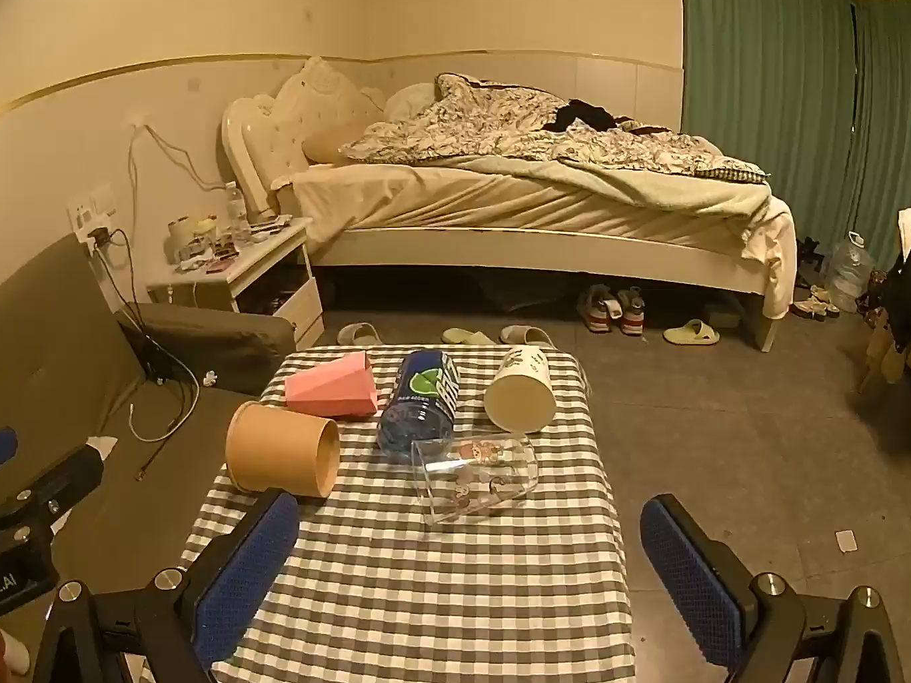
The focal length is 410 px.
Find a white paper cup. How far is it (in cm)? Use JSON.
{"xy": [518, 400], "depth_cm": 40.2}
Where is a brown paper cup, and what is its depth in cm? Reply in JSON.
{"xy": [280, 449], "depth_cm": 31.9}
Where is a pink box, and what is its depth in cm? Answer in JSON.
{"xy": [336, 388], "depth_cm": 41.7}
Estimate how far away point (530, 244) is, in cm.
131.4
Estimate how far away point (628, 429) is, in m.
1.110
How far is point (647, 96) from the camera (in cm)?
204.5
